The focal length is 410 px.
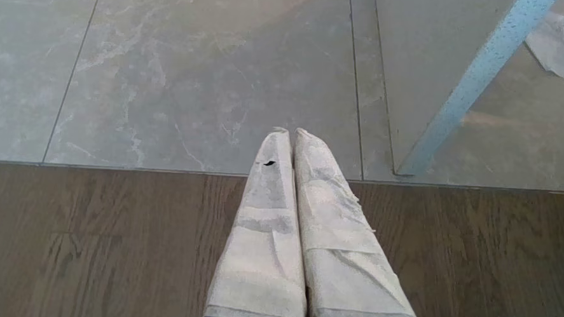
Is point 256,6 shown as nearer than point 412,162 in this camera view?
No

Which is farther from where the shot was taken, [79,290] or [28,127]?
[28,127]

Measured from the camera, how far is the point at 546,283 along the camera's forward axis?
0.74 meters

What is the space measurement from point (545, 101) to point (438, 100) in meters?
0.45

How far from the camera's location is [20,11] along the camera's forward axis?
37.64 inches

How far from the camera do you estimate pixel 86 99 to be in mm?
849

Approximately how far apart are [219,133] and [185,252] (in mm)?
251

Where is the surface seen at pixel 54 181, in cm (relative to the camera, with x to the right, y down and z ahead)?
(-43.6, 4.4, 75.3)

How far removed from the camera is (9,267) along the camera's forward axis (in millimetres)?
672

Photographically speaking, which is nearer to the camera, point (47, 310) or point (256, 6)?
point (47, 310)

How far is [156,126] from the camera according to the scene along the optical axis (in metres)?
0.83

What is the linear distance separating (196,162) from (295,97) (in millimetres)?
258

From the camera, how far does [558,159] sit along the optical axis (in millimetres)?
858

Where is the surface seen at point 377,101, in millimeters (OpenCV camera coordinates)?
(200, -120, 901)

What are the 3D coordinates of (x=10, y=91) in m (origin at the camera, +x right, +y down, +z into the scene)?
(-0.586, -0.144, 0.843)

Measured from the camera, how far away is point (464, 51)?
21.80 inches

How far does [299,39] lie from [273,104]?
19.9 cm

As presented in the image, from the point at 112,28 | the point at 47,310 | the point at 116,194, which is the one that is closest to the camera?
the point at 47,310

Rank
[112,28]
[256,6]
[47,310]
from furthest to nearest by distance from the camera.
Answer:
[256,6]
[112,28]
[47,310]

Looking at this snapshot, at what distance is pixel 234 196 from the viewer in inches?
29.89

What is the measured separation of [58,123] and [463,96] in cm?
74.5

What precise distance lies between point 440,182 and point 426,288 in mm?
209

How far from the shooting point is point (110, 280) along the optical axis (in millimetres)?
675
